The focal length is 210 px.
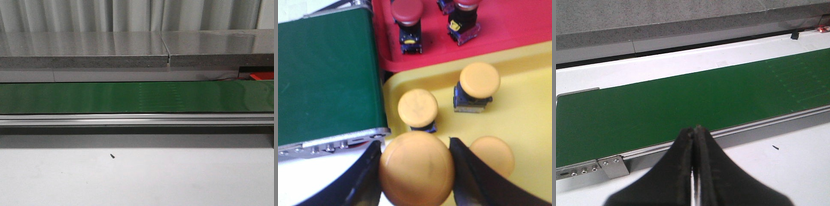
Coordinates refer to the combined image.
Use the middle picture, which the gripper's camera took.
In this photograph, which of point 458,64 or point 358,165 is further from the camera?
point 458,64

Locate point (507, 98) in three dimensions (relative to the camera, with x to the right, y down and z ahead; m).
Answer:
(0.120, 0.000, 0.278)

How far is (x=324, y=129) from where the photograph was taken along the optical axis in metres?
0.206

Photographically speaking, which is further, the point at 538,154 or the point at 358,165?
the point at 538,154

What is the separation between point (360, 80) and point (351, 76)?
0.44 inches

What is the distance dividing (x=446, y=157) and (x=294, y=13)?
0.381 m

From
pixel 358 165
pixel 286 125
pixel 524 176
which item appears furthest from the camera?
pixel 524 176

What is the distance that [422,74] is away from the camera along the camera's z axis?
0.264 metres

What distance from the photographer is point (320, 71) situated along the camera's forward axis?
230 millimetres

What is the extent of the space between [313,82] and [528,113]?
0.849 feet

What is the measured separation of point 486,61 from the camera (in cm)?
26.5

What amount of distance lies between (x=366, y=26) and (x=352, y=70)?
59mm

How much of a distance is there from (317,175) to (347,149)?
46mm

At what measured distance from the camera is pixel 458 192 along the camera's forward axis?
0.316ft

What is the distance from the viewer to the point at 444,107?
0.277m

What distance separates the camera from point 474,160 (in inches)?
3.51

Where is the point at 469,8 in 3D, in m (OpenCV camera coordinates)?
(0.064, -0.108, 0.254)

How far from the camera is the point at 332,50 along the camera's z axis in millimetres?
238

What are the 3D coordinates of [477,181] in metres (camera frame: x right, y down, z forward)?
(0.021, 0.029, 0.074)

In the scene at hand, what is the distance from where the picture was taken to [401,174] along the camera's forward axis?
93 millimetres

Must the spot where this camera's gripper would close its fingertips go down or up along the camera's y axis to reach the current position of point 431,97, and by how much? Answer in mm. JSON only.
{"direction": "up", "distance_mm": 33}

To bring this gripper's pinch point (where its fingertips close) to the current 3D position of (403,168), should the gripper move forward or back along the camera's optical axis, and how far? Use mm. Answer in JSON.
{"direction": "back", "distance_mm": 23}

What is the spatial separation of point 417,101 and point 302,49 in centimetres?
14.9

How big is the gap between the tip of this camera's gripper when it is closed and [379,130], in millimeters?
92

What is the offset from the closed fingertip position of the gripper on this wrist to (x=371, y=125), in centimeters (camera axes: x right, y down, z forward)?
(-4.4, -0.6, 8.7)

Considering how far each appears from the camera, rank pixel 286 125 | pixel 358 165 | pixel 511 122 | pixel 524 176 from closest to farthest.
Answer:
pixel 358 165
pixel 286 125
pixel 524 176
pixel 511 122

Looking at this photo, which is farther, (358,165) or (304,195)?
(304,195)
